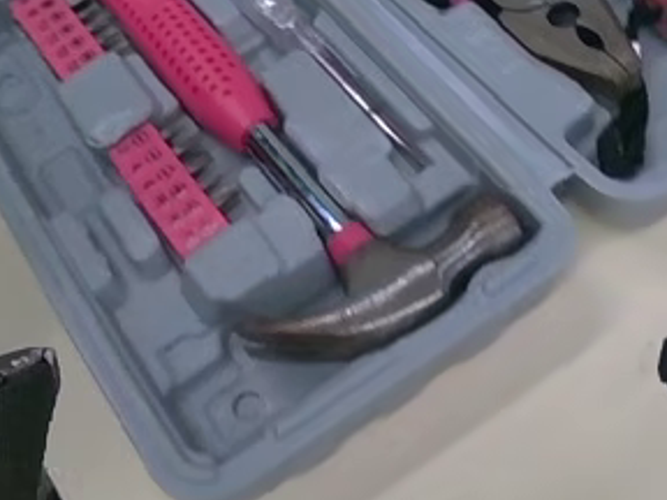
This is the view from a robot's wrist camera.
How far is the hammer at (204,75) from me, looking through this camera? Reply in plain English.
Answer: Somewhere near 27.4 cm.
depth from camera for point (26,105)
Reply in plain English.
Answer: Around 29.5 cm.
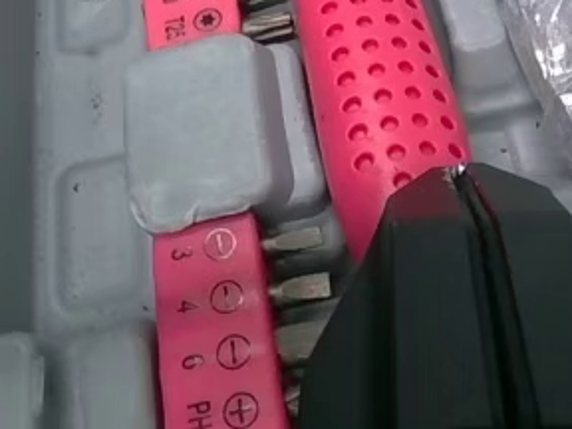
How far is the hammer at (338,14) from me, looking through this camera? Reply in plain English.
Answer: Somewhere near 12.4 cm.
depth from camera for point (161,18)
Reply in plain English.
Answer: Around 13.6 cm.
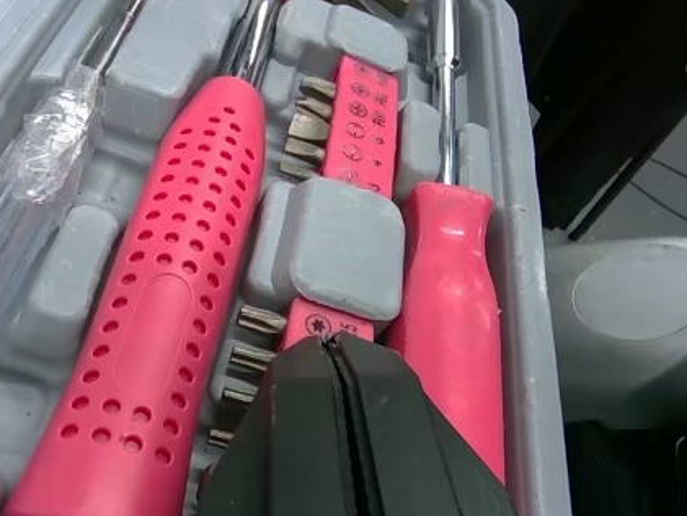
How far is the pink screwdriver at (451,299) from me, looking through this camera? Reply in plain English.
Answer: Somewhere near 13.0 cm.
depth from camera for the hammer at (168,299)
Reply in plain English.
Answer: Around 10.5 cm.
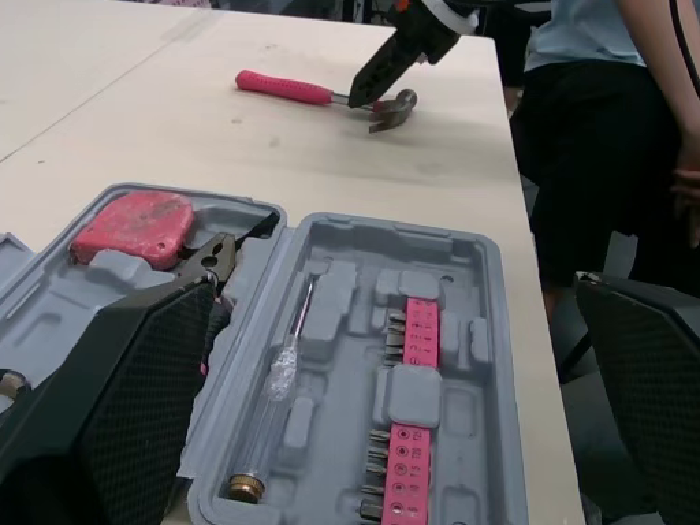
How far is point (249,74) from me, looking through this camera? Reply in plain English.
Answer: Somewhere near 54.4 cm.
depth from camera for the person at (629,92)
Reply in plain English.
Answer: Around 83.4 cm.
